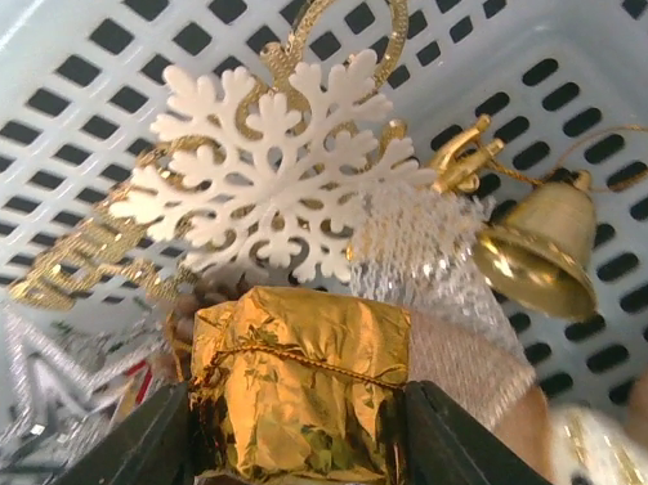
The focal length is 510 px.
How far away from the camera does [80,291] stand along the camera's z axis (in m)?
0.156

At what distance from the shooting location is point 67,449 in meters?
0.145

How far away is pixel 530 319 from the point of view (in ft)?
0.487

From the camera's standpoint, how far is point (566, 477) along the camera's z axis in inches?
5.22

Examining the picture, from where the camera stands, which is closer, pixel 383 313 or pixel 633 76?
pixel 383 313

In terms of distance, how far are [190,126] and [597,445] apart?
0.402 feet

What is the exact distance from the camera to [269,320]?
92mm

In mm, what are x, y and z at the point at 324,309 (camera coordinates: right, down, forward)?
(0, 13, 96)

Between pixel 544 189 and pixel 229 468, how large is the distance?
102mm

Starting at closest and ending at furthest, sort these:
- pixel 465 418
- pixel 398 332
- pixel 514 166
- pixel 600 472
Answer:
pixel 465 418 < pixel 398 332 < pixel 600 472 < pixel 514 166

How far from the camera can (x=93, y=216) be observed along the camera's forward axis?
13.6cm

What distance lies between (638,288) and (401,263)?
0.207 ft

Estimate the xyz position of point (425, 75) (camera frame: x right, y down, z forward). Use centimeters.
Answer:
(2.9, -4.9, 14.8)

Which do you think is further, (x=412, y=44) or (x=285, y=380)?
(x=412, y=44)

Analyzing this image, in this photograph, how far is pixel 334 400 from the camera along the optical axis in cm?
8.9

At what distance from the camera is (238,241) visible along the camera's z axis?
5.78 inches

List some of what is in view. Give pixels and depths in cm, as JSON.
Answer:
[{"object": "white snowflake", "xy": [277, 187], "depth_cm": 13.6}, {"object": "gold foil parcel", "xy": [303, 386], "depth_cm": 8.9}, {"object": "half-buried silver star", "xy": [58, 373], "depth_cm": 15.0}, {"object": "gold bell", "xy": [541, 251], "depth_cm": 11.8}]

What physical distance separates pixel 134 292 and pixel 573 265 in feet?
0.441
